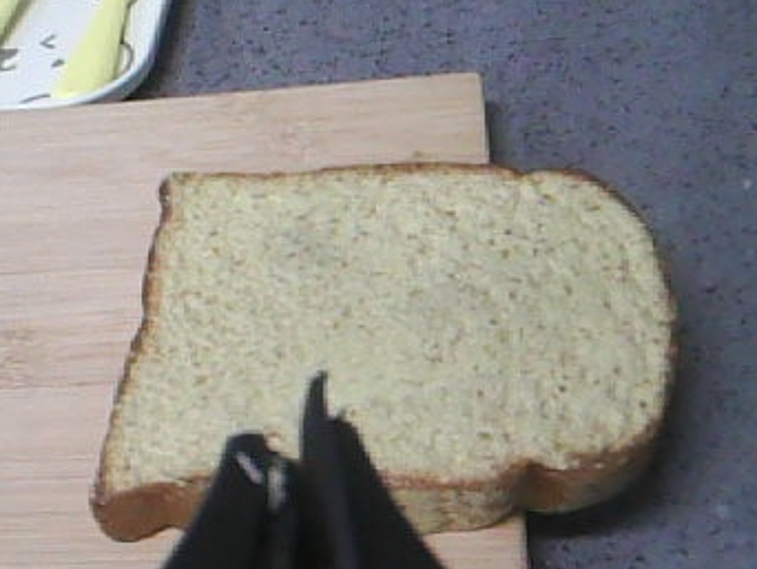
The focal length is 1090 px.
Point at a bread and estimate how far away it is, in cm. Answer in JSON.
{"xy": [481, 311], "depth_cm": 28.6}
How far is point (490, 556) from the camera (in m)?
0.256
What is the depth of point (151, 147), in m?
0.383
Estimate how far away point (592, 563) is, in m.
0.268
